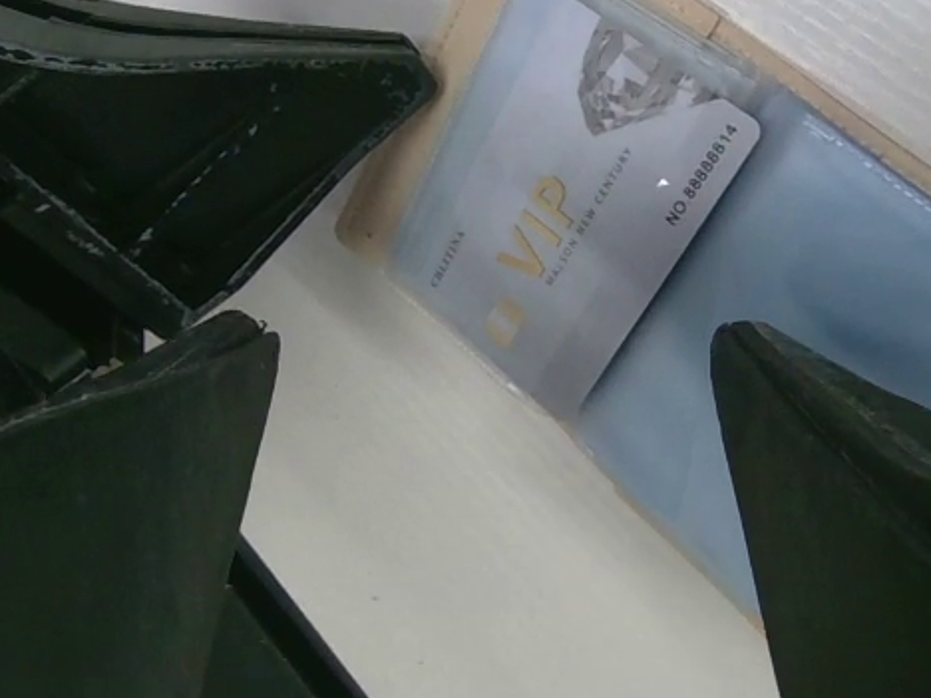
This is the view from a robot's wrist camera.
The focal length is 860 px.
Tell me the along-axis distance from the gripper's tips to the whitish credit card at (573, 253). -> 1.9 in
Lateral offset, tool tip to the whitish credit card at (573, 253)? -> right: 0.8 in
